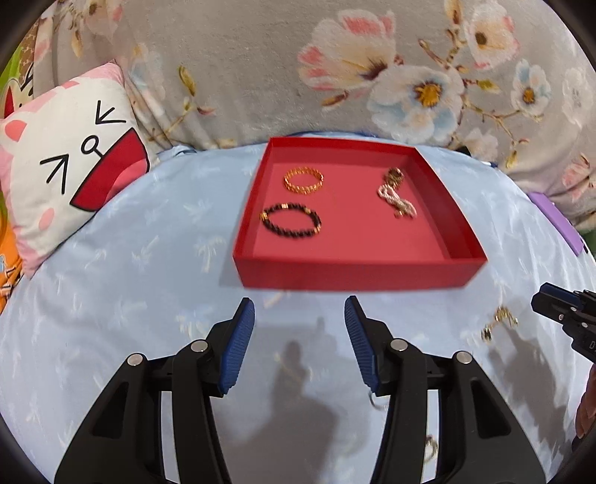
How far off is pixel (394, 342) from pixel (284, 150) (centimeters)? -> ~33.3 cm
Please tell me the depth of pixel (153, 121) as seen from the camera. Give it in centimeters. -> ~39.0 cm
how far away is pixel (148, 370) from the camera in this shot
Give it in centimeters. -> ~6.1 cm
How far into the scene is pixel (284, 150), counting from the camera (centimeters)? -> ~34.5 cm
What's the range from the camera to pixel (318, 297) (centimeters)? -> ~20.1 cm
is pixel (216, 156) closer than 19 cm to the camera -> nope
